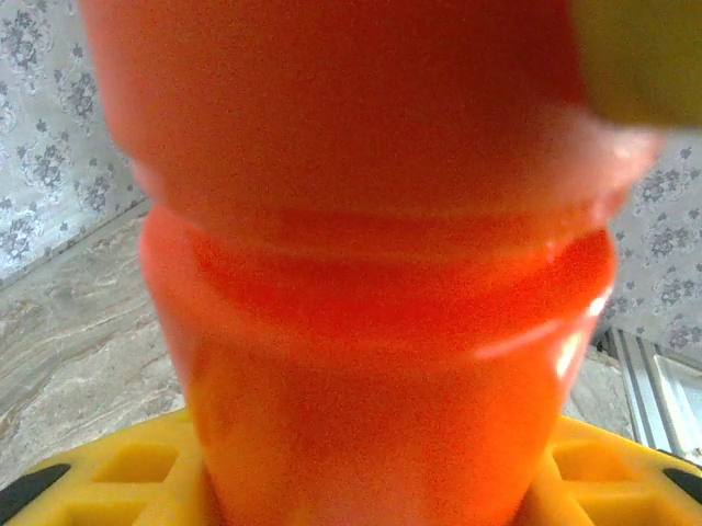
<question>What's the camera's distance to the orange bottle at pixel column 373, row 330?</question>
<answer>4.4 centimetres.</answer>
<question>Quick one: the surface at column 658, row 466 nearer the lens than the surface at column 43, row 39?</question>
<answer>Yes.</answer>
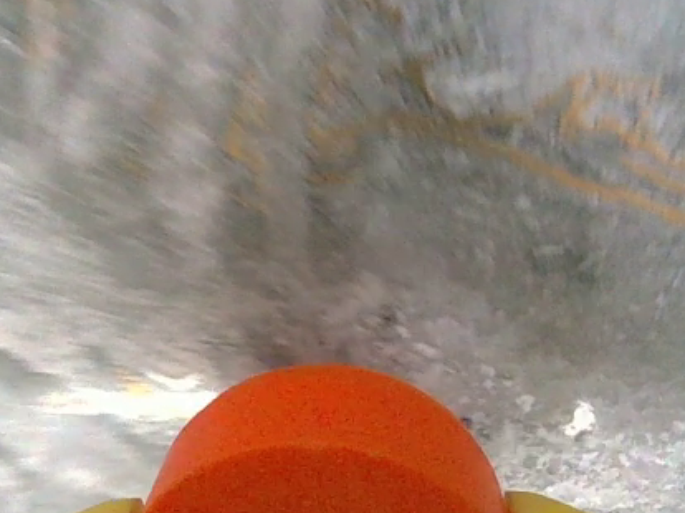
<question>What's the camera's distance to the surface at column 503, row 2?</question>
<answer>8.7 centimetres.</answer>
